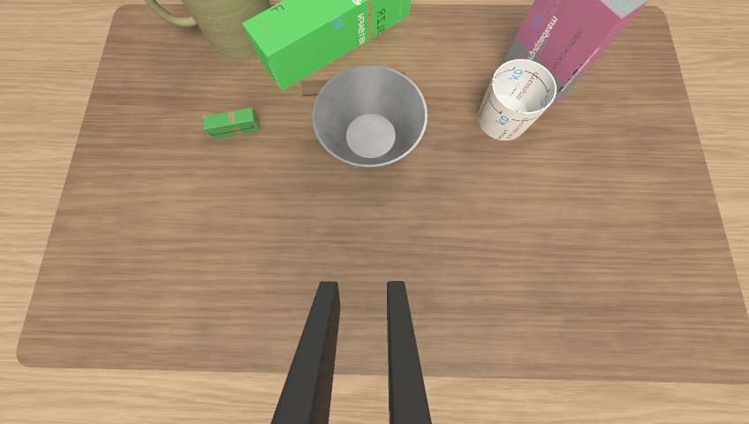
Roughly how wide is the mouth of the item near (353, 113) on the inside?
approx. 0.105 m
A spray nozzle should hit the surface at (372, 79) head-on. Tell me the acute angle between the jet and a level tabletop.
approx. 32 deg
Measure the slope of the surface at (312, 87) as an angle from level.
approx. 0 deg
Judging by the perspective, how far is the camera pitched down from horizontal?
approx. 74 deg
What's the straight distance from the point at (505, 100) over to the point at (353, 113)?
approx. 0.167 m
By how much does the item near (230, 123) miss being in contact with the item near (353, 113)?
approx. 0.071 m
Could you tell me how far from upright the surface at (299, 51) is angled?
approx. 0 deg
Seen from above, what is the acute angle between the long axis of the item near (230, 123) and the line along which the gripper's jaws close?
approx. 11 deg
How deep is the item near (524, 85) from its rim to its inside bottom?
approx. 0.051 m
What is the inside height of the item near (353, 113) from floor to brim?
approx. 0.042 m
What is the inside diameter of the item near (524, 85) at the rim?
approx. 0.057 m
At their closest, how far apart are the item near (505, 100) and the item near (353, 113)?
approx. 0.062 m
